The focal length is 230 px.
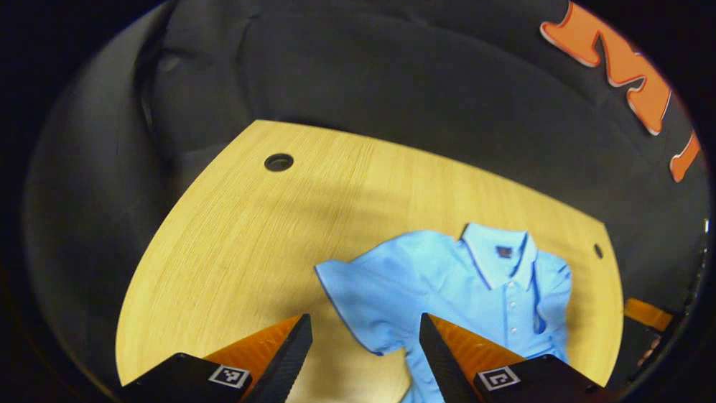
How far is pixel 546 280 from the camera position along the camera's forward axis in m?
0.29

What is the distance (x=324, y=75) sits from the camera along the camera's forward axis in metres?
0.37

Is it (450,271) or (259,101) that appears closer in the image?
(450,271)

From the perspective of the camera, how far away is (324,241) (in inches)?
12.73

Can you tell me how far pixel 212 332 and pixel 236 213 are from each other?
211mm

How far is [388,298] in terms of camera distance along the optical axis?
0.27 meters

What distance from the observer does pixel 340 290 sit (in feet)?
0.86

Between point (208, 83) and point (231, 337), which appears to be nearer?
point (231, 337)

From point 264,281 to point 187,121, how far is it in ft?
1.69

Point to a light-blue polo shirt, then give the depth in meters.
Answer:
(453, 297), 0.264 meters

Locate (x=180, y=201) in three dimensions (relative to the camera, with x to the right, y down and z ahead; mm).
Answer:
(-333, -11, 337)

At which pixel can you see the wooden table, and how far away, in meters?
(230,246), 0.296 meters

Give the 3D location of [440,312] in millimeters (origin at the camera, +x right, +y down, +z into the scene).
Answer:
(108, 163, 253)

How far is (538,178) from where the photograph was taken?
0.44 metres

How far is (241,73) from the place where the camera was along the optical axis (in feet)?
1.25

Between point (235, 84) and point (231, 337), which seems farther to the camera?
point (235, 84)

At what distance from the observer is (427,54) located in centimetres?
29.1

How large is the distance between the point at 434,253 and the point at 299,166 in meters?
0.30

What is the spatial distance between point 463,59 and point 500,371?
1.390 ft
